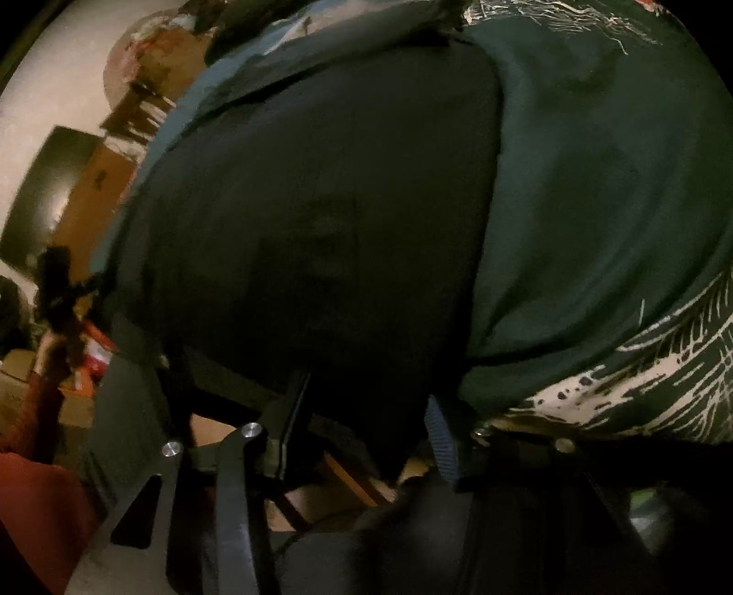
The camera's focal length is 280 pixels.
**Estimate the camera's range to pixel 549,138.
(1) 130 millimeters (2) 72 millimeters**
2

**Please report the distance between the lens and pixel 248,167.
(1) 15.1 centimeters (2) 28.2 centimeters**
1

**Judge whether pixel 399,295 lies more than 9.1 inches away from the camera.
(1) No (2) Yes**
1

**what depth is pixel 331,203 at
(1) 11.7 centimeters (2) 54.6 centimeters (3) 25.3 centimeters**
1

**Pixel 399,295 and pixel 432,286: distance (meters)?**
0.013 meters

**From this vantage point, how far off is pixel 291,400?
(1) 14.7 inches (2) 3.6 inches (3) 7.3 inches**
2

